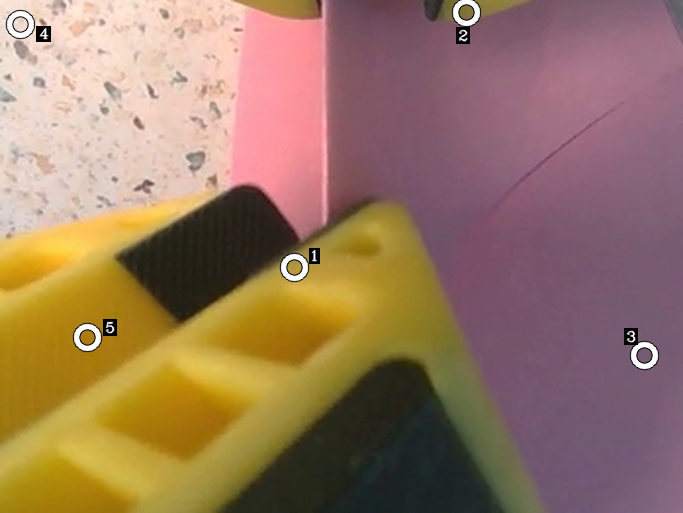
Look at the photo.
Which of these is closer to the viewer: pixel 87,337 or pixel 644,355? Pixel 87,337.
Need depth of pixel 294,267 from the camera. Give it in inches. 2.8 inches.
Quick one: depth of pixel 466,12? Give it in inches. 3.3 inches.
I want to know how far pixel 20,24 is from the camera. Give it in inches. 5.2 inches.
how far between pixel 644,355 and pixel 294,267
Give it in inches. 3.8 inches.
